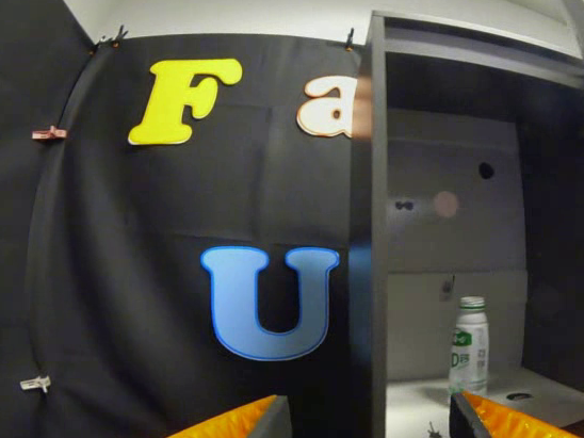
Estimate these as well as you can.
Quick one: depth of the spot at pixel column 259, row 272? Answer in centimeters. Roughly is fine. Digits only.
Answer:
82
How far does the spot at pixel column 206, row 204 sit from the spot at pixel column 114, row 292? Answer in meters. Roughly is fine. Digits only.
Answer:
0.36
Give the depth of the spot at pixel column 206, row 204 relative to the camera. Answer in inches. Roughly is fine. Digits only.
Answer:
34
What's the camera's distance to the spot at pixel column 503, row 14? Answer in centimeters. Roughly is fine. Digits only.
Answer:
112
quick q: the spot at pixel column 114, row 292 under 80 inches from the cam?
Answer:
Yes
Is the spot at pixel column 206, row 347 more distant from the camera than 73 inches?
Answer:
No
